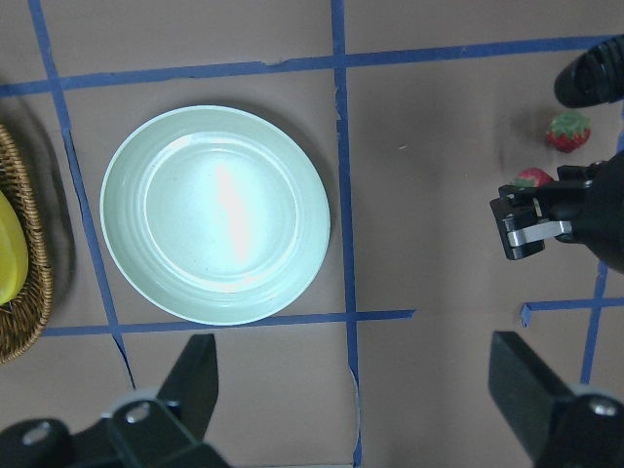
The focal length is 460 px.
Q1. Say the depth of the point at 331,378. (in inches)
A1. 18.7 in.

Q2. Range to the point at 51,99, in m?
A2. 0.383 m.

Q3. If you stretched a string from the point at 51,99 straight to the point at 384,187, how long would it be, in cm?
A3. 29.3 cm.

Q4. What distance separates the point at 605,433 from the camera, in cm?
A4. 9.1 cm.

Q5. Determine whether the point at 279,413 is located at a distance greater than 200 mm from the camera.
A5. Yes.

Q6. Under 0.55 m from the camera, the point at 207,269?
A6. Yes.

